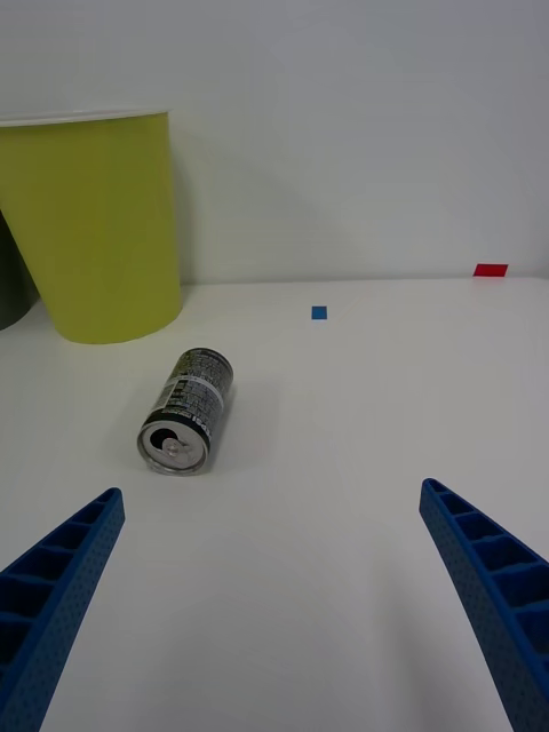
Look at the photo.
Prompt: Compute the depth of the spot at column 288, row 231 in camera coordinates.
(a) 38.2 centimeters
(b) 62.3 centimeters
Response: (b)

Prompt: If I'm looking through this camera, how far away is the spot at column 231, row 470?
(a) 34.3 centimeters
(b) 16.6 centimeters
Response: (a)

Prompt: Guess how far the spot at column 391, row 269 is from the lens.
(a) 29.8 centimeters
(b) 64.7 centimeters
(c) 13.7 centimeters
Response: (b)

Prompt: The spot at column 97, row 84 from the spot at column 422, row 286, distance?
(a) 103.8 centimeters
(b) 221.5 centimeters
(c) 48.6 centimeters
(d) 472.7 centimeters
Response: (c)

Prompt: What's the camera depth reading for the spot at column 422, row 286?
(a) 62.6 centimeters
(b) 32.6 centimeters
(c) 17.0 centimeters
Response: (a)

